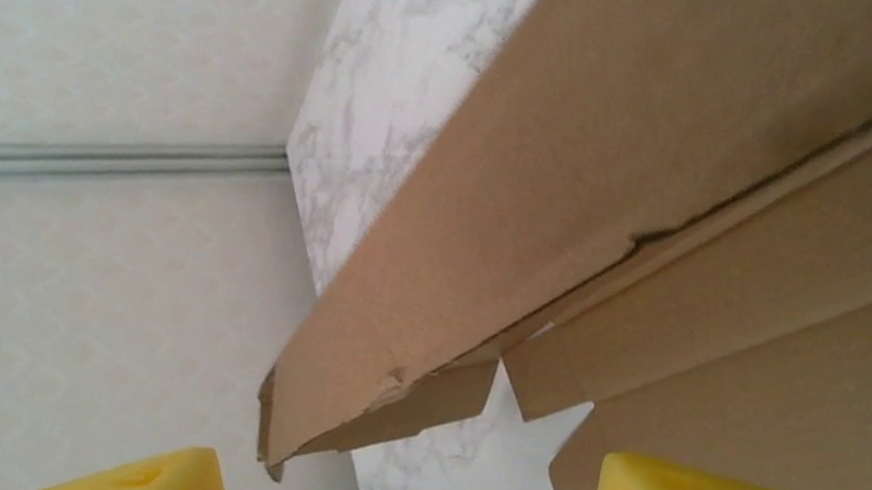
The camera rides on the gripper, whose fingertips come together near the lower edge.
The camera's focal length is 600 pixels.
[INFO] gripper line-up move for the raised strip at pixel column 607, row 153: 1 inch to the right, then 2 inches up
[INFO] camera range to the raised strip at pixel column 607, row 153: 3 inches
